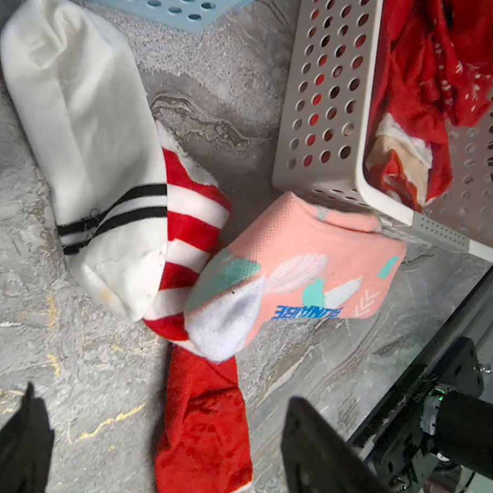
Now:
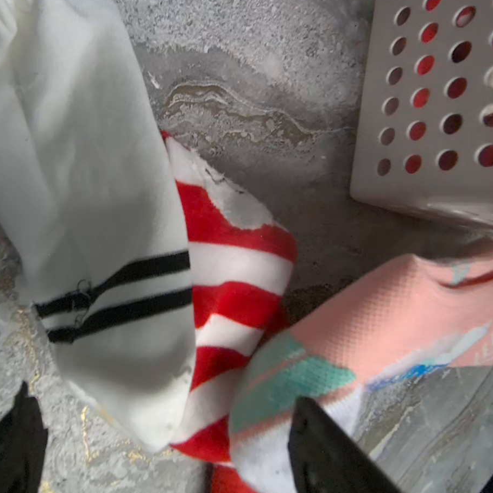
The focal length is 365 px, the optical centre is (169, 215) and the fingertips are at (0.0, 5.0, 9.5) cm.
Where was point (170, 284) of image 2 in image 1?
[154, 202]
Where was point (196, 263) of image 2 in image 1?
[170, 195]
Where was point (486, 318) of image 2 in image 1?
[358, 273]
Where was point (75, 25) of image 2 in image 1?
[103, 47]
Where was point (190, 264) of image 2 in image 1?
[167, 193]
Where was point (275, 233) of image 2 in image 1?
[218, 191]
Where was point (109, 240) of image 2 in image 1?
[115, 180]
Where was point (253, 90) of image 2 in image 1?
[208, 105]
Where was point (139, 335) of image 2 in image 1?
[134, 231]
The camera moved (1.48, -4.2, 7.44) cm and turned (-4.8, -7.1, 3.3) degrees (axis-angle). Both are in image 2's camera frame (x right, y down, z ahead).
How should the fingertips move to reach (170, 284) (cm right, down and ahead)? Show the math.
Match in image 1: (154, 202)
Lens distortion: small
Corrected for the turn = (154, 202) rotated by (4.8, 7.1, -3.3) degrees = (198, 171)
Shift in y = 171 - 284 = -113 px
Pixels from centre = 171 - 215 = -44 px
Depth = (focal length × move down - pixels from centre × move ahead) / shift = (365 × (-4.2) - (-44) × 7.44) / (-113) = (-1533 - (-327.36)) / (-113) = -1205.64 / (-113) = 10.7 cm
Right of the camera = (x - centre x) × depth / focal length = (170 - 169) × 10.7 / 365 = 0.0 cm
Down from the camera = (y - centre y) × depth / focal length = (284 - 215) × 10.7 / 365 = 2.0 cm
Offset = (right, down, depth) - fingertips = (0.0, 2.0, 10.7) - (0.0, 5.0, 9.5) = (0.0, -3.0, 1.2) cm
Would closing now pinch that exact spot? no
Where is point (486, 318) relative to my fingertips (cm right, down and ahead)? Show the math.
Match in image 1: (358, 273)
Lens distortion: small
Corrected for the turn = (358, 273) rotated by (4.8, 7.1, -3.3) degrees = (420, 232)
Shift in y = 232 - 318 = -86 px
Pixels from centre = 232 - 215 = 17 px
Depth = (focal length × move down - pixels from centre × move ahead) / shift = (365 × (-4.2) - 17 × 7.44) / (-86) = (-1533 - 126.48) / (-86) = -1659.48 / (-86) = 19.3 cm
Right of the camera ≈ 16.8 cm
Down from the camera ≈ 5.2 cm
Offset = (right, down, depth) - fingertips = (16.8, 5.2, 19.3) - (0.0, 5.0, 9.5) = (16.8, 0.2, 9.8) cm
Would closing now pinch that exact spot? no
